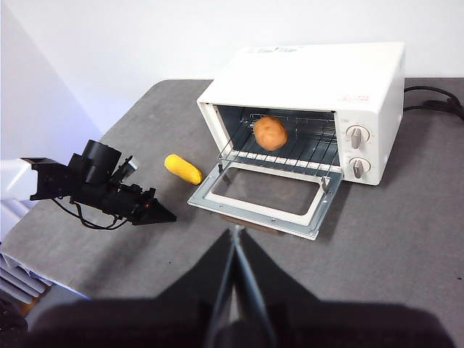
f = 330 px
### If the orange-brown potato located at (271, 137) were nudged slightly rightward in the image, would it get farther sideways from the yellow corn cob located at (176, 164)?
Yes.

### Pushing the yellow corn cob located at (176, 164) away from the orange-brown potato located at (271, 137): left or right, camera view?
Left.

